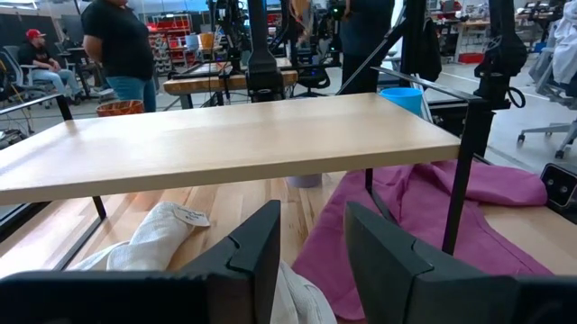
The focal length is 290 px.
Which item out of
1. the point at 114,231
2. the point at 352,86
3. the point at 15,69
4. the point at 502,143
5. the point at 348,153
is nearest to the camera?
the point at 348,153

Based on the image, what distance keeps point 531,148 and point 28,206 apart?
3135mm

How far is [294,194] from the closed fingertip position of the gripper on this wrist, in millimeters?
336

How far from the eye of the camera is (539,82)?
2398 mm

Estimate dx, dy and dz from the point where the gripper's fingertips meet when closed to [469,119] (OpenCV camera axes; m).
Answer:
(0.120, -0.052, 0.100)

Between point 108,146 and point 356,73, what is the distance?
0.619 metres

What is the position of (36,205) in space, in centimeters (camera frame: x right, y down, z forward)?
(-40.8, 6.6, 46.5)

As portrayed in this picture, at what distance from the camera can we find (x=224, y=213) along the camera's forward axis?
16.19 inches

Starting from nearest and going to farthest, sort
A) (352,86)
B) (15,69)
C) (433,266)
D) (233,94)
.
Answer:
(433,266) < (352,86) < (233,94) < (15,69)

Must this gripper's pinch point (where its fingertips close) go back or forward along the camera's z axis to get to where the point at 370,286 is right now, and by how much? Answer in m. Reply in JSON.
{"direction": "back", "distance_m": 0.029}

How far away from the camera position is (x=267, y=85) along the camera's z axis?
2.336 ft

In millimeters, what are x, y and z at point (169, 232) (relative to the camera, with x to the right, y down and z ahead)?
(-137, 77, 331)

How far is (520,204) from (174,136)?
17.08 inches

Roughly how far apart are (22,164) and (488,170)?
22.54 inches

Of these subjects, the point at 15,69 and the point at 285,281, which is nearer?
the point at 285,281

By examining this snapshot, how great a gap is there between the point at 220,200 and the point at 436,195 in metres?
0.317

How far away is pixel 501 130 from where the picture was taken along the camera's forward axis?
9.158 feet

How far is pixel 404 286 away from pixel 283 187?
0.405 meters

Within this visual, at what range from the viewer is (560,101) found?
2.219 meters

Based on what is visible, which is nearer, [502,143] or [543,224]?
[543,224]

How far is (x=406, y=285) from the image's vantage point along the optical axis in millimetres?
62

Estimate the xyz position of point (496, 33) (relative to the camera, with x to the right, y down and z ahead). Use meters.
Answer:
(0.496, -0.316, 0.694)

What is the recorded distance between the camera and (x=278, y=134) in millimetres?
263

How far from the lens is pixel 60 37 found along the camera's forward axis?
11.887 ft

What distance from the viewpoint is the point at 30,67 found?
3.410 metres

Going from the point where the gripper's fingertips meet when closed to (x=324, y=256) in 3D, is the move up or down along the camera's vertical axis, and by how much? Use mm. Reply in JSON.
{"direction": "down", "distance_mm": 80}

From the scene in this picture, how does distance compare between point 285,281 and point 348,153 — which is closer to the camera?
point 348,153
